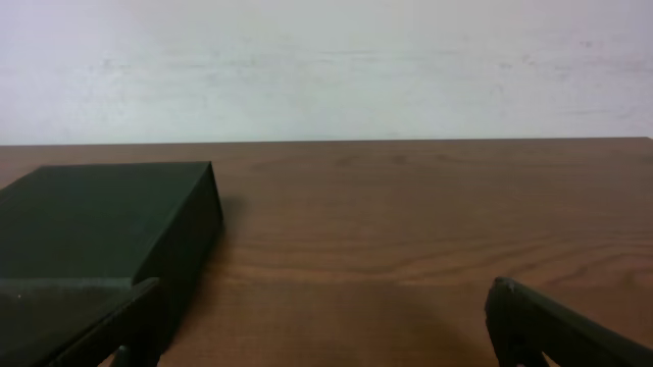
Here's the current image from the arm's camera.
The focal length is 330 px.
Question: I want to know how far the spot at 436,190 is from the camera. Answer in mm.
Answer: Somewhere near 468 mm.

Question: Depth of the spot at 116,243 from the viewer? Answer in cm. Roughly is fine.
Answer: Approximately 25 cm.

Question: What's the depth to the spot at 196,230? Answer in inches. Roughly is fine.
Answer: Depth: 13 in.

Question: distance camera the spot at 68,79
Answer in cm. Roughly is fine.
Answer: Estimated at 60 cm.

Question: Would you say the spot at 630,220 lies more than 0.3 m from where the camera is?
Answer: Yes.

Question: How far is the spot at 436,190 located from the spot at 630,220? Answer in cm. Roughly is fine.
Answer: About 23 cm, straight-line.

